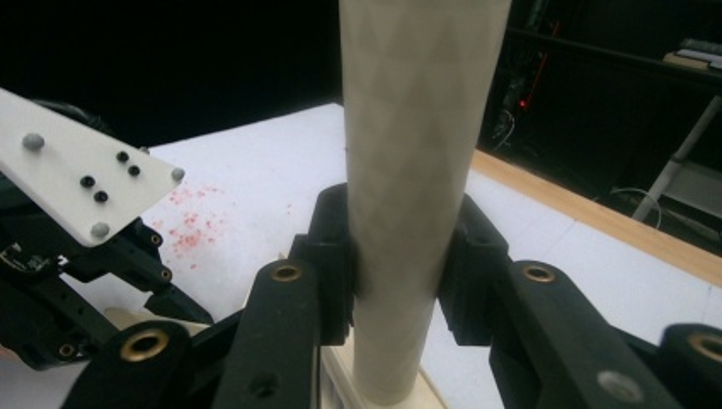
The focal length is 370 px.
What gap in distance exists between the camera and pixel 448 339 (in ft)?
0.847

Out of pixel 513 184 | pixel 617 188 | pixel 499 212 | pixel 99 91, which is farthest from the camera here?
pixel 617 188

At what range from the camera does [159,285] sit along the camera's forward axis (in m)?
0.213

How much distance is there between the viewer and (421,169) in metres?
0.067

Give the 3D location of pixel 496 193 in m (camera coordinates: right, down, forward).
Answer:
(0.158, -0.014, 0.426)

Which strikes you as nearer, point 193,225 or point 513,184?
point 193,225

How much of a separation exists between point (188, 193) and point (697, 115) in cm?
156.0

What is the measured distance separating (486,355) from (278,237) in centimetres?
19.1

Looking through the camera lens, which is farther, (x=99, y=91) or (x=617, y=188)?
(x=617, y=188)

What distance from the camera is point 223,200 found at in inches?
14.40

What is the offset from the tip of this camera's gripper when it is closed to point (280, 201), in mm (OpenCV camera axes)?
(-89, -12, 259)

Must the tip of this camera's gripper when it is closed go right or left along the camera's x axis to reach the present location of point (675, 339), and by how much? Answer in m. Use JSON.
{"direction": "right", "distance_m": 0.042}

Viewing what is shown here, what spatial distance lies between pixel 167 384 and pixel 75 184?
140 mm

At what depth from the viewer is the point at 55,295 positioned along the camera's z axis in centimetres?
17.3

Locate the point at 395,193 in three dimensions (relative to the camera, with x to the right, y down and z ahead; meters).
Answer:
(0.007, -0.002, 0.071)

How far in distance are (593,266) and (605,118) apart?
144.8 cm

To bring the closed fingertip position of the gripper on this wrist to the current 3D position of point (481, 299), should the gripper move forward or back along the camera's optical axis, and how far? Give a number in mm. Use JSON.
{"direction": "back", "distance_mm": 31}

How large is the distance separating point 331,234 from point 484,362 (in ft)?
0.697

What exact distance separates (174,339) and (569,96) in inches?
74.40

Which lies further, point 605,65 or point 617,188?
point 617,188

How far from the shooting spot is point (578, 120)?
1.593 metres

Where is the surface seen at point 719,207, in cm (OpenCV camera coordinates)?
(122.9, 0.5, 125.5)

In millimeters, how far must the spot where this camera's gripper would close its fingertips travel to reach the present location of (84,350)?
173

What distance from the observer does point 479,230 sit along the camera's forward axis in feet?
0.272

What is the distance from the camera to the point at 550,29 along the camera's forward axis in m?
1.738

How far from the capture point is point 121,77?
793mm

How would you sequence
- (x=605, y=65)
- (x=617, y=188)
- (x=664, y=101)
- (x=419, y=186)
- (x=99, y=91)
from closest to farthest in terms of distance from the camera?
(x=419, y=186) → (x=99, y=91) → (x=605, y=65) → (x=664, y=101) → (x=617, y=188)
